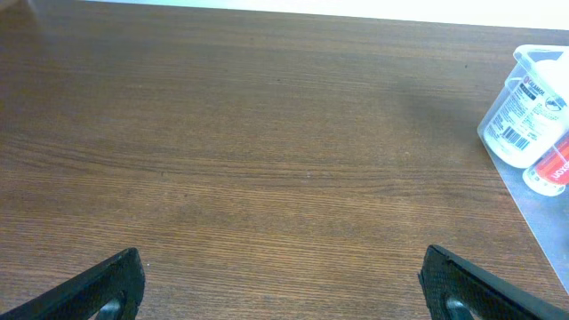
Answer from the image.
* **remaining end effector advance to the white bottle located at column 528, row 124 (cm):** 19.2
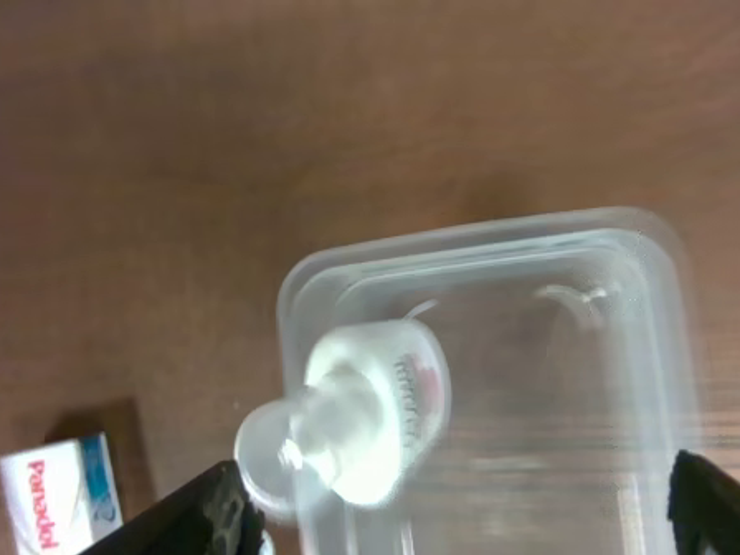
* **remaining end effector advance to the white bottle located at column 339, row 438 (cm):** 5.3
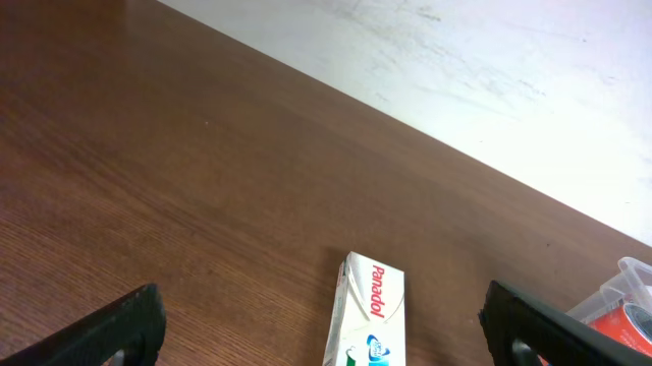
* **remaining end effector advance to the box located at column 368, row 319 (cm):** 9.9
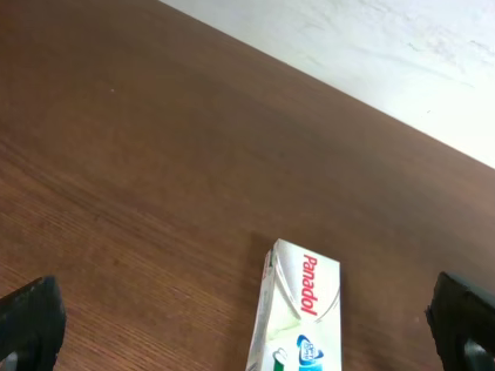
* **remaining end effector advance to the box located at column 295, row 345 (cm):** 8.1
